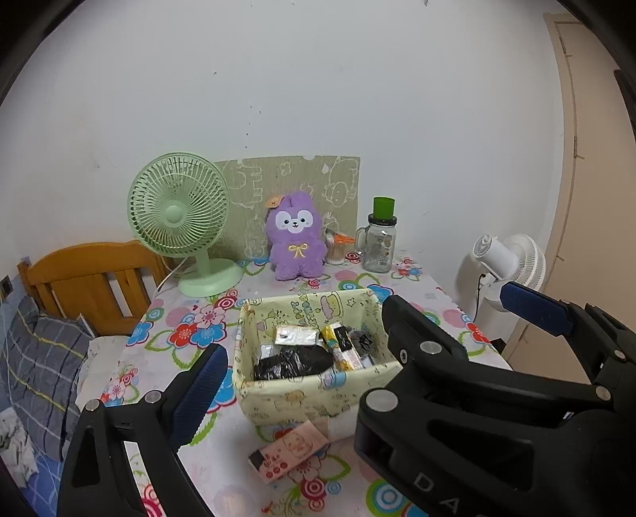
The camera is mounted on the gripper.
**Question:** Would the green desk fan have to shift left in the image to move horizontally toward the green lid?
**Answer:** No

**Question:** To slide the green desk fan away from the centre of the photo, which side of it should I push, right or left?
**Answer:** Right

**Question:** Which would a tape measure from the camera show a smaller reading for, the purple plush toy or the pink tissue pack near [287, 451]?
**Answer:** The pink tissue pack

**Question:** Sliding the green lid straight sideways in the image until it meets the pink tissue pack near [287, 451], which direction would it travel: left or right?
**Answer:** Left

